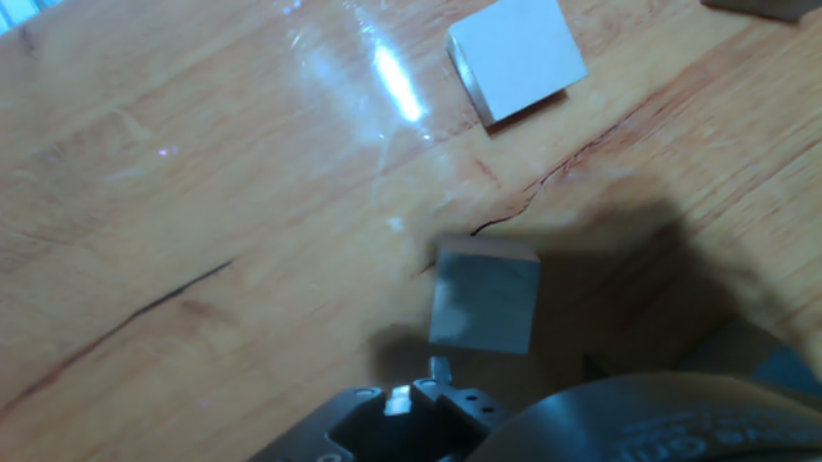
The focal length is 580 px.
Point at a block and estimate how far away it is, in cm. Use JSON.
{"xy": [486, 286], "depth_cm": 28.4}
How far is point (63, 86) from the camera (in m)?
0.319
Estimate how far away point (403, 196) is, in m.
0.328
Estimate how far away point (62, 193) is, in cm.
32.6
